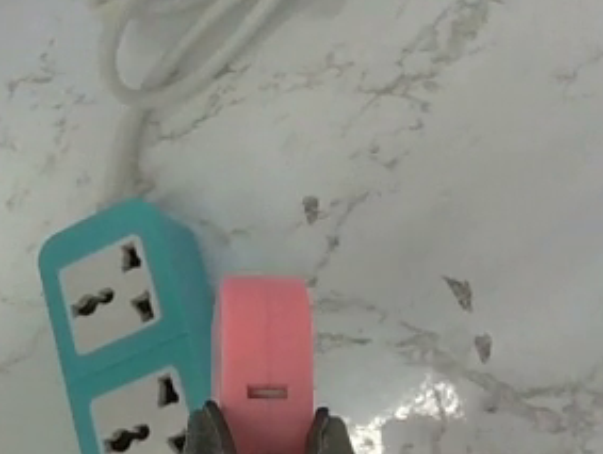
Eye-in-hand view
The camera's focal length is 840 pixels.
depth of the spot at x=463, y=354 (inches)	10.5
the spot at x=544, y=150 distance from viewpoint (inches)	11.1
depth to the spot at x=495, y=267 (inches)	10.8
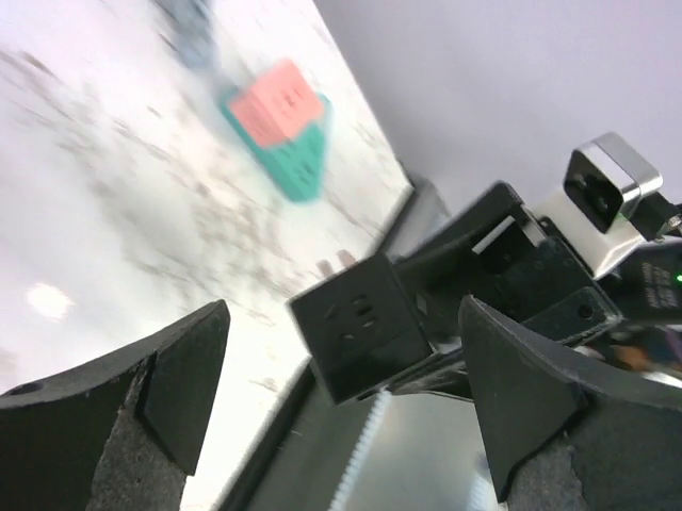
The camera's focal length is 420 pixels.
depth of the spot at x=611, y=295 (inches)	10.9
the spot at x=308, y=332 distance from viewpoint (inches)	8.6
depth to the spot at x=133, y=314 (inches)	14.3
